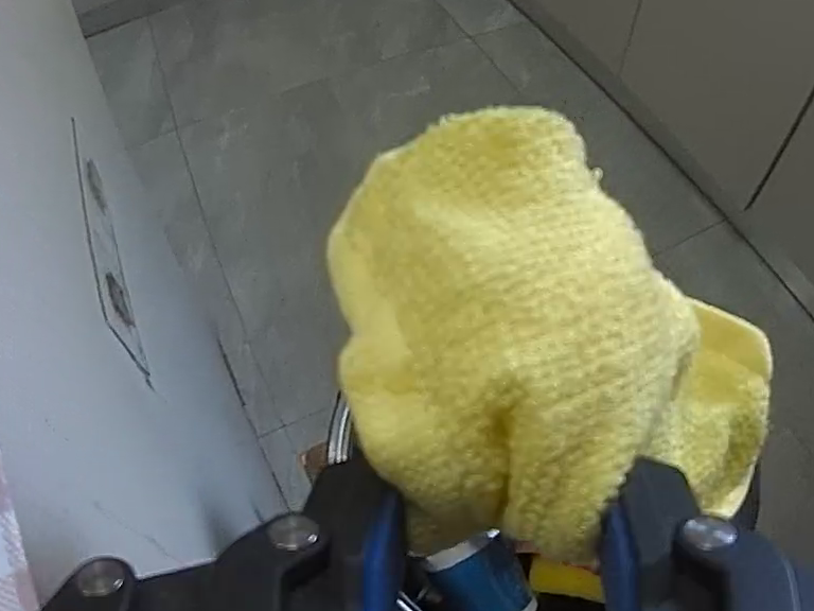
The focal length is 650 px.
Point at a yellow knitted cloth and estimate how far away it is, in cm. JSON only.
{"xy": [518, 353], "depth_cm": 9.1}
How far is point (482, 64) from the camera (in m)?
1.597
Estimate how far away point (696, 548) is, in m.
0.074
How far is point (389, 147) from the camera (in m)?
1.391
